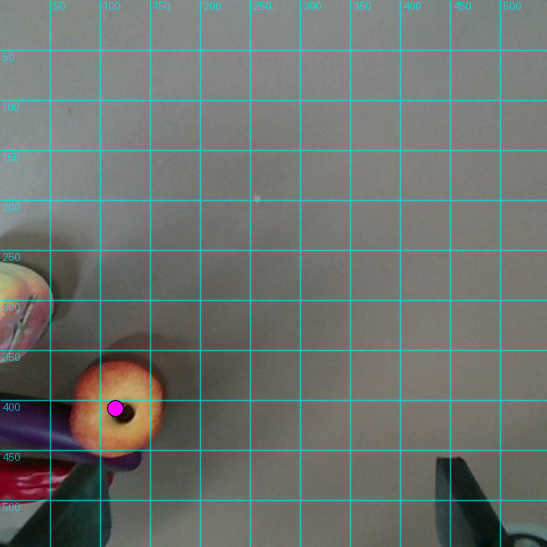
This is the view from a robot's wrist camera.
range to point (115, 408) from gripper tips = 296 mm
